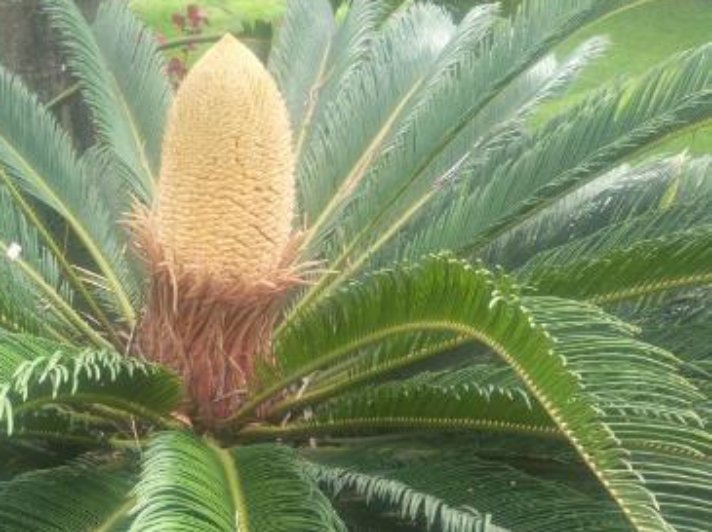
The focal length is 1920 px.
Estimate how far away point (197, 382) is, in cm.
270.1
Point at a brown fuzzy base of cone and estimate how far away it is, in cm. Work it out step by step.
Location: (207, 330)
Edges: (147, 230), (240, 402)
Span in the image = sqrt((240 - 147)^2 + (402 - 230)^2) = 196 px
True span ≈ 27.6 cm
Depth = focal length * true span / span in the image = 1920 * 27.6 / 196 = 270.4 cm
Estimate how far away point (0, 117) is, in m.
3.08
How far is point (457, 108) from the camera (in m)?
2.96
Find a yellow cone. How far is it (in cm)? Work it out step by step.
Location: (227, 172)
Edges: (223, 283), (229, 34)
Span in the image = sqrt((229 - 223)^2 + (283 - 34)^2) = 249 px
True span ≈ 33.9 cm
Depth = focal length * true span / span in the image = 1920 * 33.9 / 249 = 261.4 cm
